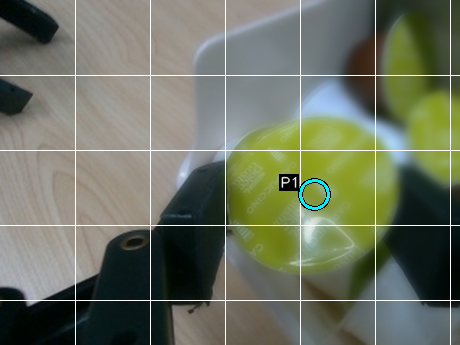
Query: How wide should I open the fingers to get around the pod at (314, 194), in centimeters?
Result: 4.8 centimetres
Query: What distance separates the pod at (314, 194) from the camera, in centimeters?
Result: 8.6 centimetres
